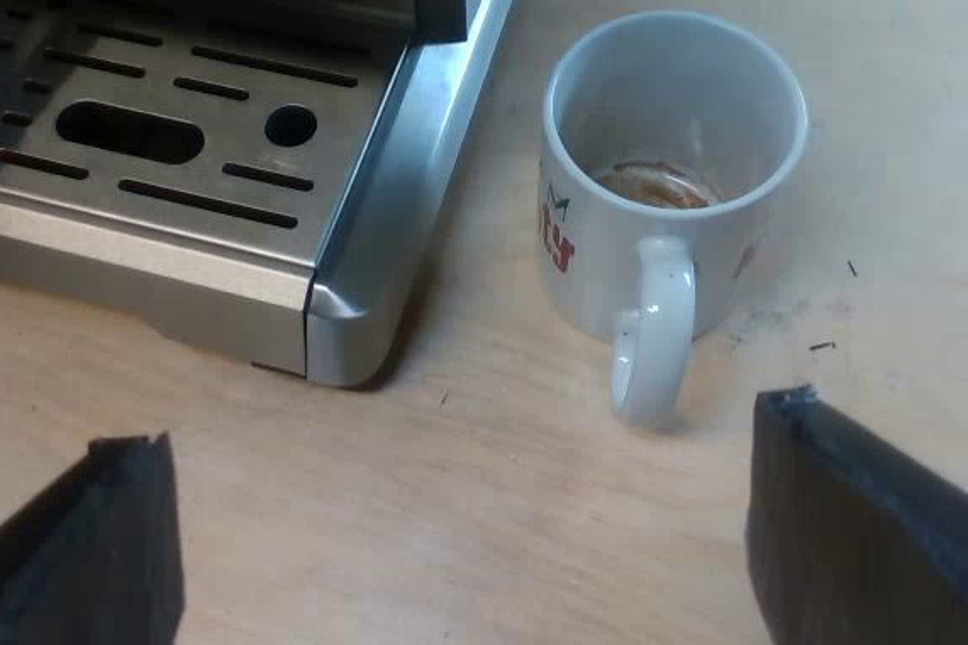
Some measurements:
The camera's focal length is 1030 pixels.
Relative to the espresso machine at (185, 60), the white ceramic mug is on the right in the image.
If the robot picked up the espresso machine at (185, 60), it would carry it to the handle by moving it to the right in the frame.
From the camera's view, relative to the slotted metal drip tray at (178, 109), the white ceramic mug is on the right.
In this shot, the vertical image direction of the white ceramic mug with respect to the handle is up.
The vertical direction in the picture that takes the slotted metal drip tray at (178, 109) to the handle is down.
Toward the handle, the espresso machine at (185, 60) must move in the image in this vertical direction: down.
